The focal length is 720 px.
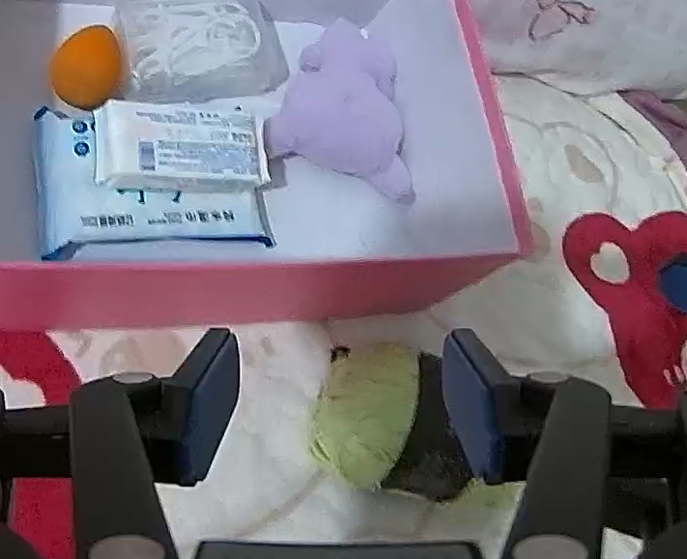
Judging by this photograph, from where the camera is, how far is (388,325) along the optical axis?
0.422m

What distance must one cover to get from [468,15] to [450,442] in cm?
22.8

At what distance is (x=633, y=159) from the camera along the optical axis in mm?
553

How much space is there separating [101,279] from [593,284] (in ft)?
1.159

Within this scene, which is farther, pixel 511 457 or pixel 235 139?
pixel 235 139

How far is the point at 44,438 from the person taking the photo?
0.297 ft

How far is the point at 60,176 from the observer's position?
0.343m

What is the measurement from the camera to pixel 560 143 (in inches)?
20.76

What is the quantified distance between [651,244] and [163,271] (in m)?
0.406

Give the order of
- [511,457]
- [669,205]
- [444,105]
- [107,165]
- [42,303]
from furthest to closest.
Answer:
1. [669,205]
2. [444,105]
3. [107,165]
4. [42,303]
5. [511,457]

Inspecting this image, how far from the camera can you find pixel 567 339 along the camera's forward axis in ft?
1.540

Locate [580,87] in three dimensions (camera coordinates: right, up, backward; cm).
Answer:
(19.1, 15.0, -54.5)

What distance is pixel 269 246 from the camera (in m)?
0.396

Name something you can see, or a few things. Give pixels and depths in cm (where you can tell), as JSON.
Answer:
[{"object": "orange egg-shaped sponge", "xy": [87, 66], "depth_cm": 35.3}, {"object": "blue wipes pack", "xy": [153, 222], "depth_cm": 35.6}, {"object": "purple plush", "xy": [346, 121], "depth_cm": 41.1}, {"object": "open pink box", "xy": [210, 302]}, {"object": "white pack", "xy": [182, 155], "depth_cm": 35.0}]

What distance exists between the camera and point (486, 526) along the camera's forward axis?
40.1cm

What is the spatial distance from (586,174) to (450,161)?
0.182 meters

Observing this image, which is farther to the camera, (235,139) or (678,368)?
(678,368)

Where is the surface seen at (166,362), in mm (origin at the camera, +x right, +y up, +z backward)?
(-90, -44, -364)
